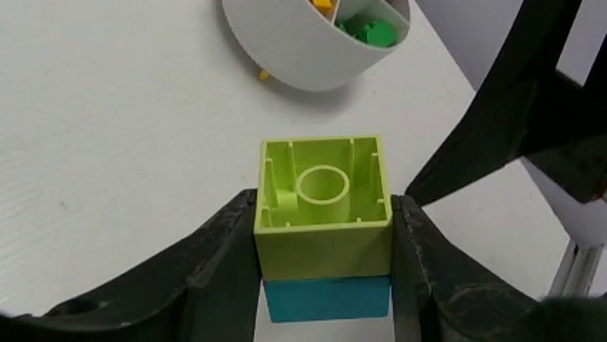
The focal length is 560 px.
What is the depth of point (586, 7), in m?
0.67
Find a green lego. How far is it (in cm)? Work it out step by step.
Location: (324, 215)
Endpoints: (319, 139), (326, 278)
Apparent size = sqrt((326 - 319)**2 + (278 - 139)**2) = 139 px
True size ~ 3.5 cm
Depth = focal length * true size / apparent size = 560 * 3.5 / 139 = 14.1 cm
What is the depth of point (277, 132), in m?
0.46
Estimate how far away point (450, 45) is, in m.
0.78
